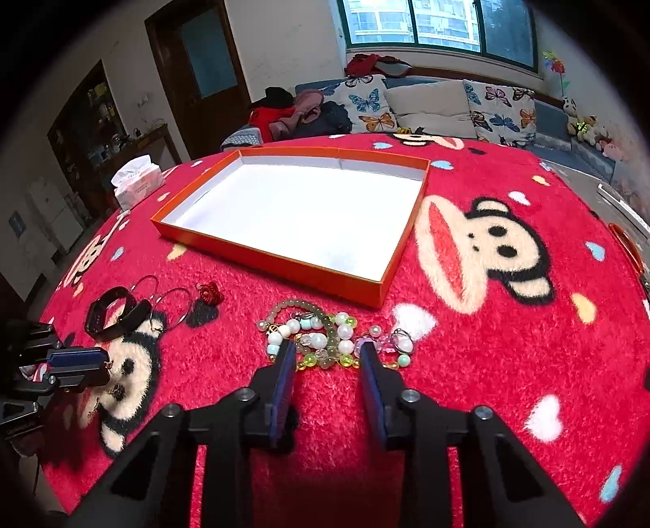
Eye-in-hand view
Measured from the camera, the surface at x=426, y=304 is 16.6cm away.
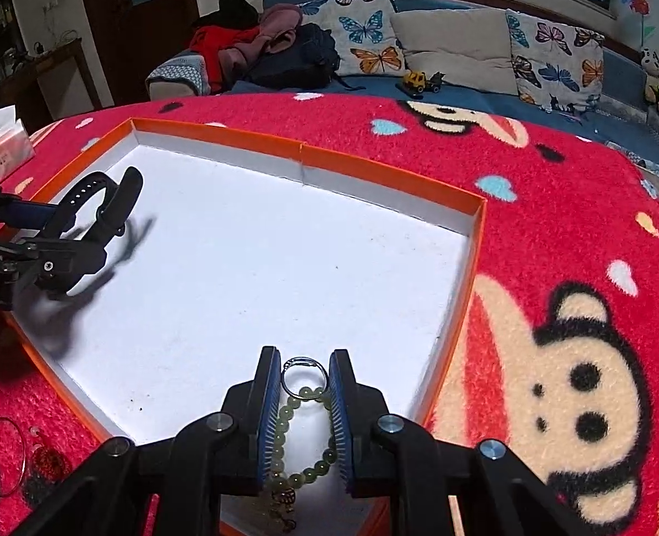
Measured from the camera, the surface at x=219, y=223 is 20.2cm away.
